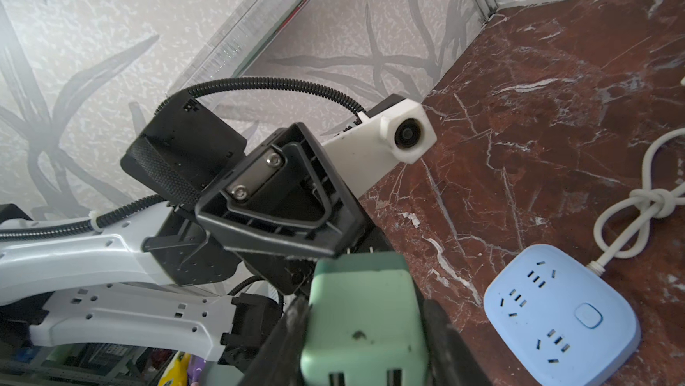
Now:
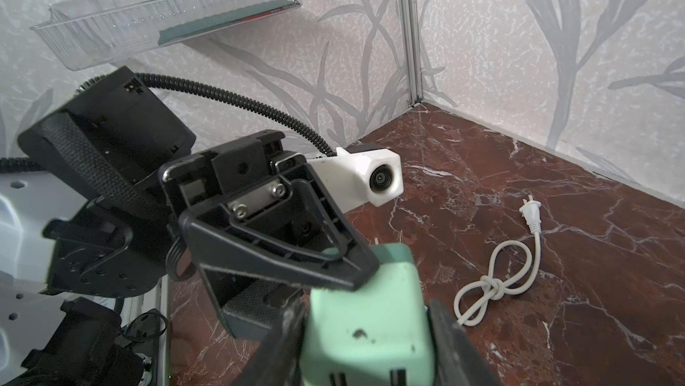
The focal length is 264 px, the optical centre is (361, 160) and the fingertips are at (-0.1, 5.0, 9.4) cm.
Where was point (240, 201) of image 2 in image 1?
[239, 182]
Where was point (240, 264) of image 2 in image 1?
[244, 243]
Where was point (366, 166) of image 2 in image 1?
[386, 128]
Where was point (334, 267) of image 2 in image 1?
[320, 235]
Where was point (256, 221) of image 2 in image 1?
[255, 199]
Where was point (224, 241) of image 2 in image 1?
[221, 226]
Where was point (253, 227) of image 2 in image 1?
[250, 207]
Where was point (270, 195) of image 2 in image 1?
[269, 167]
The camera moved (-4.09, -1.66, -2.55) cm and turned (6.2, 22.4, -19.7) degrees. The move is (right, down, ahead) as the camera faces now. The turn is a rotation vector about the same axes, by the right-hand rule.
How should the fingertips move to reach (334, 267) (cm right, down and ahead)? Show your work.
Match in image 1: (320, 235)
Lens distortion: small
Without the rotation = (320, 235) rotated by (-6.2, -22.4, 19.7) degrees = (163, 241)
Shift in x = 163 - 334 = -171 px
Pixels from centre = 163 - 361 = -198 px
Depth = (focal length * move right - pixels from centre * move ahead) / shift = (264 * (-4.09) - (-198) * (-2.55)) / (-171) = (-1079.76 - 504.9) / (-171) = -1584.66 / (-171) = 9.3 cm
Right of the camera: about -1.0 cm
Down from the camera: about 3.5 cm
Offset = (right, down, depth) - fingertips = (-1.0, 3.5, 9.3) - (-0.1, 5.0, 9.4) = (-0.9, -1.5, -0.1) cm
Between the fingers? maybe
